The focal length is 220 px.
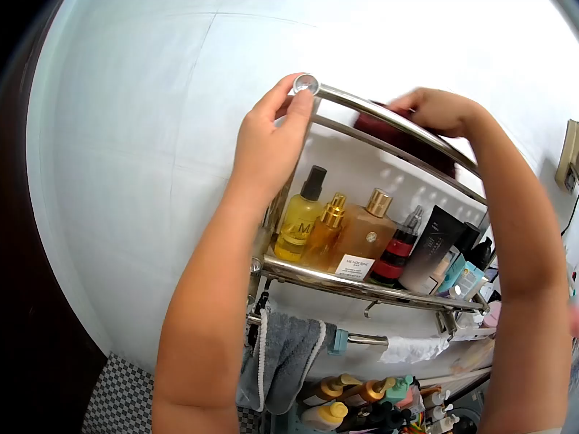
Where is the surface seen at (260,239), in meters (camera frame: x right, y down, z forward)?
(-0.040, 0.031, 0.306)

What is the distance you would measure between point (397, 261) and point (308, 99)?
255mm

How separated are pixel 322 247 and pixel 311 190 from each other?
0.080 meters

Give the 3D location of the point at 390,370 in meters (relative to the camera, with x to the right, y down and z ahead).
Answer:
(0.358, 0.572, 0.620)

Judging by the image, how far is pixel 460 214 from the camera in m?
0.365

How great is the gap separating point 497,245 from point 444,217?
132 mm

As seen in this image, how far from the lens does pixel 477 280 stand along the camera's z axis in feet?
0.956

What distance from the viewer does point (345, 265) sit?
292 millimetres

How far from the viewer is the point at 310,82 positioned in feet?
0.576

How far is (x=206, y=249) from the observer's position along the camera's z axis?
0.162m

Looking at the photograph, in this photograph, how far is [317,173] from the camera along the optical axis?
11.65 inches

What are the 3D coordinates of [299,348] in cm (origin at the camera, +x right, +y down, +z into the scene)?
(1.2, 22.5, 33.6)

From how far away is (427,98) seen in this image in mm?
194

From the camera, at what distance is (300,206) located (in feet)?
1.033

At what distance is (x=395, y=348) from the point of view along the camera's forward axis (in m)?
0.351
